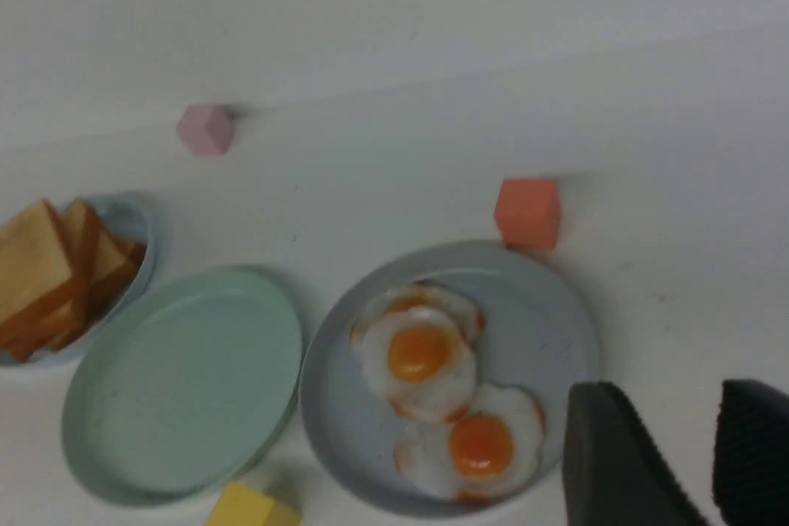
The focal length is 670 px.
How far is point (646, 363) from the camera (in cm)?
38.3
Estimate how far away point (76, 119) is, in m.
0.686
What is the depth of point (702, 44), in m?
0.510
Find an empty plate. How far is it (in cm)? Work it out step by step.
Location: (183, 377)
Opposite edges: (63, 448), (303, 331)
Span in pixels = √((303 − 63)² + (448 − 331)²) = 267 px
Actual span ≈ 18.3 cm
Depth = focal length × actual span ÷ span in pixels = 670 × 18.3 ÷ 267 = 45.9 cm
